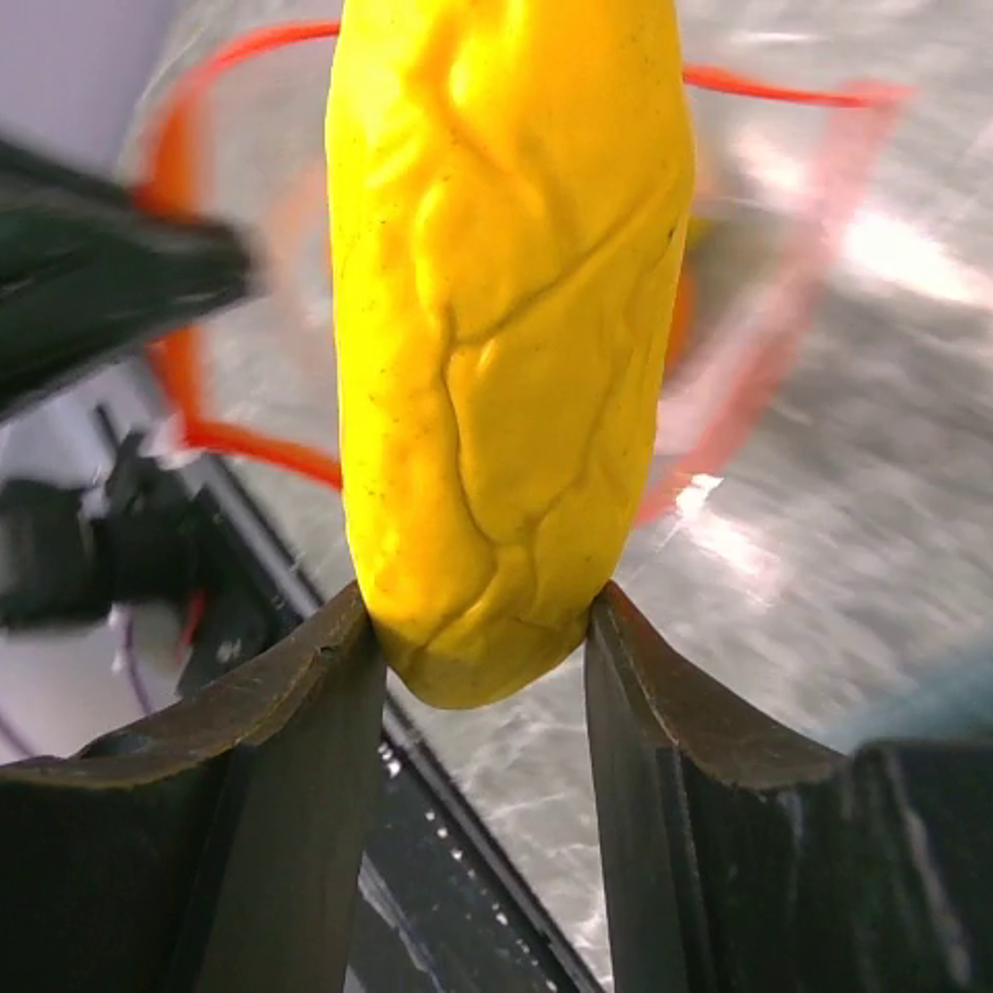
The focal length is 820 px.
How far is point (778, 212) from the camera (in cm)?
32.4
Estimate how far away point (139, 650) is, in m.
0.588
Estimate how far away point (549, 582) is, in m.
0.118
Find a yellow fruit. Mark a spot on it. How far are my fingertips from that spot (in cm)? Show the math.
Where the fingertips would meet: at (484, 593), depth ≈ 14.9 cm
Yellow fruit: at (509, 135), depth ≈ 8.3 cm
Forward = object depth - fingertip depth = 8.3 - 14.9 = -6.6 cm
Right of the fingertips ≈ 0.5 cm
Down from the fingertips ≈ -5.5 cm
Straight-line distance = √(forward² + right² + down²) = √((-6.6)² + 0.5² + (-5.5)²) = 8.6 cm
